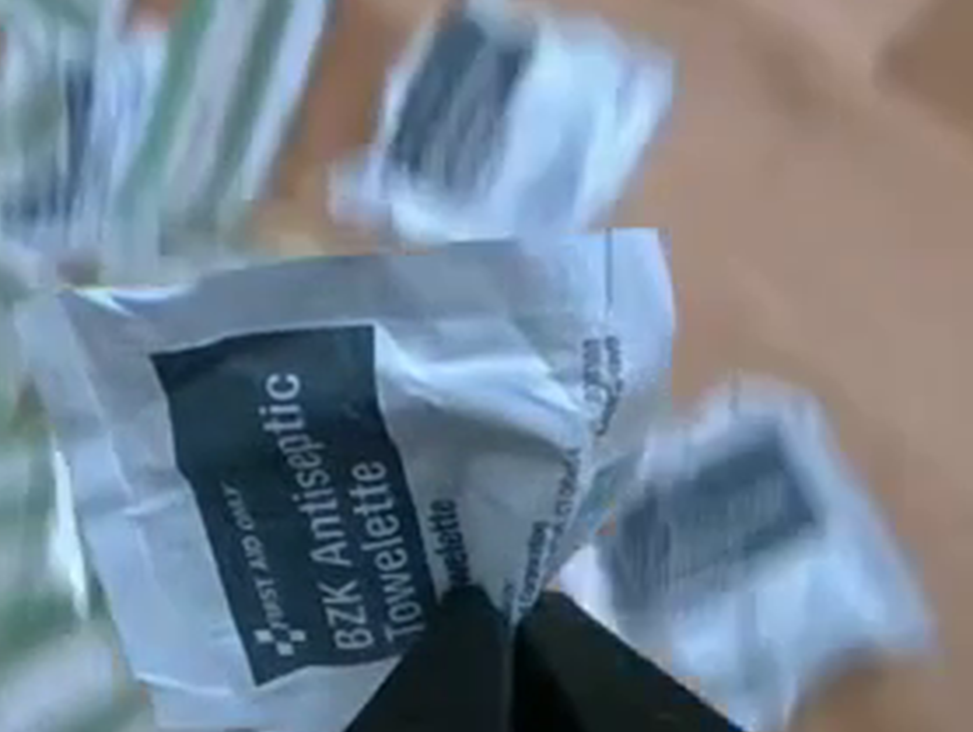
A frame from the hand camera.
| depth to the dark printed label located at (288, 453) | 10 cm |
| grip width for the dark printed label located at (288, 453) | 2 cm |
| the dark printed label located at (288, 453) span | 3 cm |
